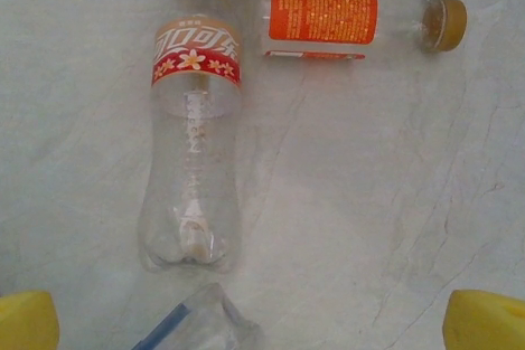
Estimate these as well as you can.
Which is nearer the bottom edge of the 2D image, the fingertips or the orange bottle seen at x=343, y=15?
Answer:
the fingertips
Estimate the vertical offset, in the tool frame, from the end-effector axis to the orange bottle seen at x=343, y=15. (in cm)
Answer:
up: 2.2 cm
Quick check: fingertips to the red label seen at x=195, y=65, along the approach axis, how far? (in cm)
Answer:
about 20.6 cm
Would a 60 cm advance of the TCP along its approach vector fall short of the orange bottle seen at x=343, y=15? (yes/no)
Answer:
no
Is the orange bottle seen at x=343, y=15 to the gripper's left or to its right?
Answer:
right
